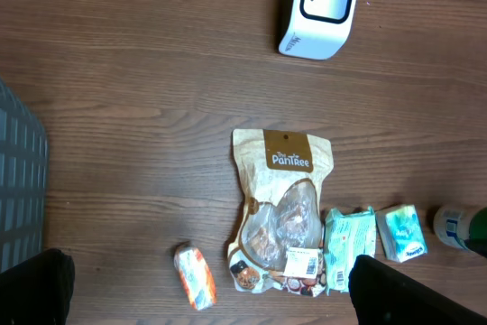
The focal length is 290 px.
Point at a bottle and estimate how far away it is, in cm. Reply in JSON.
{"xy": [464, 224], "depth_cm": 39.8}
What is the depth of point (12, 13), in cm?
40.2
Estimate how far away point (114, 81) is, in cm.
41.2
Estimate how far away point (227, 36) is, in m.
0.45
